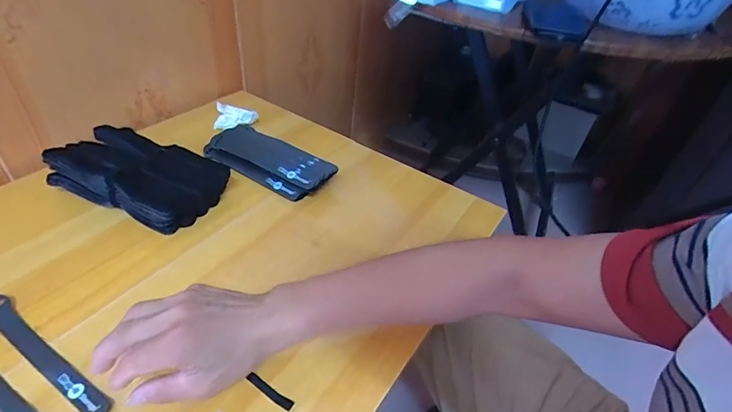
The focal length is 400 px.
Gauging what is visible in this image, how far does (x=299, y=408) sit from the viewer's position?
1.233ft

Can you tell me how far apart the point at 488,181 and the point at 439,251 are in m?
1.293

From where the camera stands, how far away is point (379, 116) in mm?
1448

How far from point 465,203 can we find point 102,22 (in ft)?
2.042

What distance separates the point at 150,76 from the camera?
2.323 ft

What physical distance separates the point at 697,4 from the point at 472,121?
0.814 meters

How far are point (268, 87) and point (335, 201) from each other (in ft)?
1.825

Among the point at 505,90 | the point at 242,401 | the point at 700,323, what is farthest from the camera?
the point at 505,90

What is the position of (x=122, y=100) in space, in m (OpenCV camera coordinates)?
(-0.413, -0.179, 0.678)

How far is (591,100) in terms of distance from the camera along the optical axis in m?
1.533

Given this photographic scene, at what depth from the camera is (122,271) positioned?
475 millimetres

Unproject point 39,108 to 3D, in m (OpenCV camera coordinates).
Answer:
(-0.475, -0.142, 0.582)

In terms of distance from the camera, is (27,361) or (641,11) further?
(641,11)

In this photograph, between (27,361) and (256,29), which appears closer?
(27,361)

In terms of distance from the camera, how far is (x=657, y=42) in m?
0.642

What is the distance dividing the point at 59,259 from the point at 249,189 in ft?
0.804

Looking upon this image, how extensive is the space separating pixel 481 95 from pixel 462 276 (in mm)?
1002

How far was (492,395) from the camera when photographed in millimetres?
510

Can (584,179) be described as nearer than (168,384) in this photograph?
No

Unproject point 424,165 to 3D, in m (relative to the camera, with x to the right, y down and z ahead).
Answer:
(0.236, -0.166, 1.626)

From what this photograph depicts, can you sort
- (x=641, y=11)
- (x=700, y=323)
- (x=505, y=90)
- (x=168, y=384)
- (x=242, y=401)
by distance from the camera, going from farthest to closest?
1. (x=505, y=90)
2. (x=641, y=11)
3. (x=242, y=401)
4. (x=168, y=384)
5. (x=700, y=323)

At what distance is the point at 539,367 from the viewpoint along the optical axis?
0.497 meters

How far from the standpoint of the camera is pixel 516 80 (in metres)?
1.152
